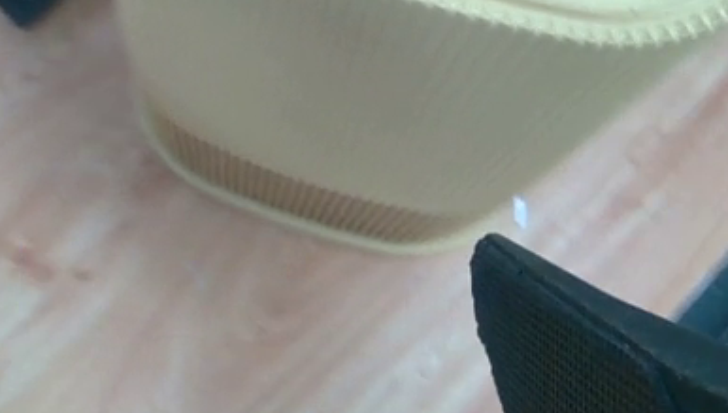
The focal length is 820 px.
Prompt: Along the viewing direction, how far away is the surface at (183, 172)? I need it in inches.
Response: The depth is 18.2 inches.

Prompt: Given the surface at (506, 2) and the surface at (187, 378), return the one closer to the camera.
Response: The surface at (506, 2) is closer.

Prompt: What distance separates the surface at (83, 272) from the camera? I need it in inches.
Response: That's 18.3 inches.

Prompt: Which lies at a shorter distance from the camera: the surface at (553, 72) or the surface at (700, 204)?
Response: The surface at (553, 72) sits closer.

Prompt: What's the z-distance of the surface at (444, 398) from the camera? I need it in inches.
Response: It's 19.0 inches away.

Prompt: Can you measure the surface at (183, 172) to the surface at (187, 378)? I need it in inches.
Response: It's about 4.6 inches.

